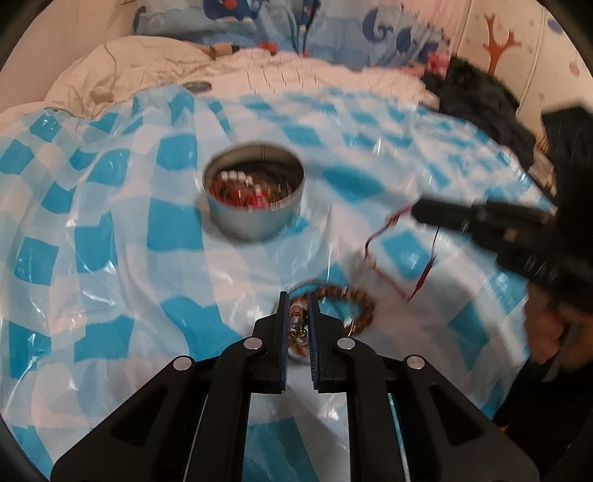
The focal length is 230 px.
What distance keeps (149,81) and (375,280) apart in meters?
0.822

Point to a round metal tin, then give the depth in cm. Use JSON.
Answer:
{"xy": [255, 200], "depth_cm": 23.0}

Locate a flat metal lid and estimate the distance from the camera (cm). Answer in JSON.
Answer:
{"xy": [197, 87], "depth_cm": 48.9}

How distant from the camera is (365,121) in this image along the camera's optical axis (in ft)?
1.450

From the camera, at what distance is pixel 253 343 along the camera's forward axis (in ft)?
0.253

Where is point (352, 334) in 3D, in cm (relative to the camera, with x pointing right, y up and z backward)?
(4.5, -7.3, -16.6)

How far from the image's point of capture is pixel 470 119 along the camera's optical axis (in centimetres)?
58.3

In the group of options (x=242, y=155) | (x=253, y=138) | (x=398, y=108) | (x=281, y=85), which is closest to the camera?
(x=242, y=155)

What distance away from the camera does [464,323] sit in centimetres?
16.5

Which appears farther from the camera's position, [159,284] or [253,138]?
[253,138]

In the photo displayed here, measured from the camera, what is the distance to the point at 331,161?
0.266 meters

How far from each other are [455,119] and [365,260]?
0.833m

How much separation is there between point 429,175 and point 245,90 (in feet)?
1.681

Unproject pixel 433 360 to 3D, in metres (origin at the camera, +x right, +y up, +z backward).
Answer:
(0.114, -0.098, -0.144)

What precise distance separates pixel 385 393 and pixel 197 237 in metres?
0.198

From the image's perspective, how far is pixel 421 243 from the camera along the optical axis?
0.773ft

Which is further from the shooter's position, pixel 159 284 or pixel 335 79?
pixel 335 79

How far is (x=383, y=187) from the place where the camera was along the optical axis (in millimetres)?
248

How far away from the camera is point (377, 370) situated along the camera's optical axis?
6.1 centimetres

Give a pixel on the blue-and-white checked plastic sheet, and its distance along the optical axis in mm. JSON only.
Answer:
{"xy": [111, 230], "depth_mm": 170}
